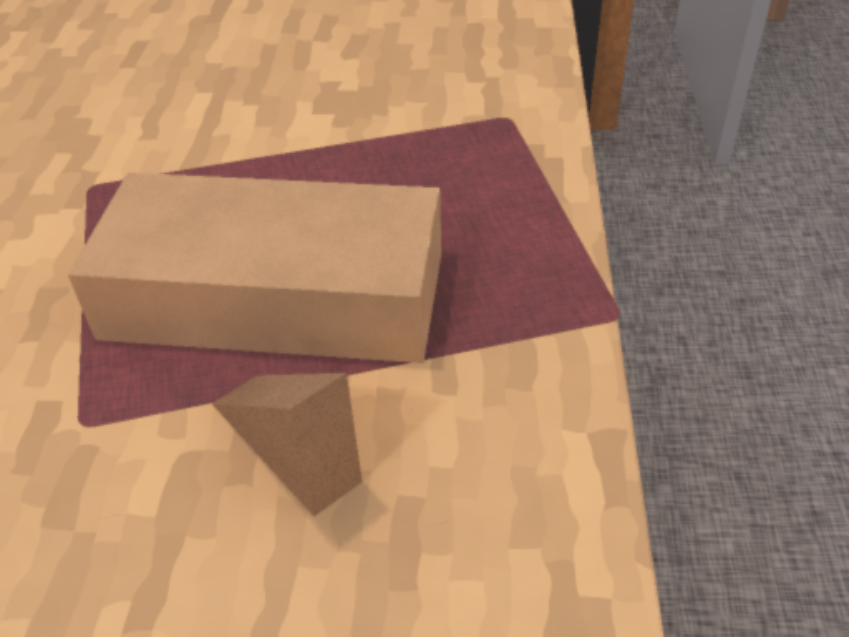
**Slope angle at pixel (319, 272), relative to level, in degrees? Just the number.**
0

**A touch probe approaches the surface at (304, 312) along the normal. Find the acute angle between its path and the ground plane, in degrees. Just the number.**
0

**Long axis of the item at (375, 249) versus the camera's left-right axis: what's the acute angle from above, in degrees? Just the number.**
7

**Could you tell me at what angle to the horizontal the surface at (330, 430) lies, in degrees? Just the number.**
90

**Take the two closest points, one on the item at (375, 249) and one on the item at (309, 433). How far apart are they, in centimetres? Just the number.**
2.3

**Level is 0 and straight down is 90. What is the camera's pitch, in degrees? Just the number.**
46

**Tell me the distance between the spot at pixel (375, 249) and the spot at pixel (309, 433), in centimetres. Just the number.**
18.0

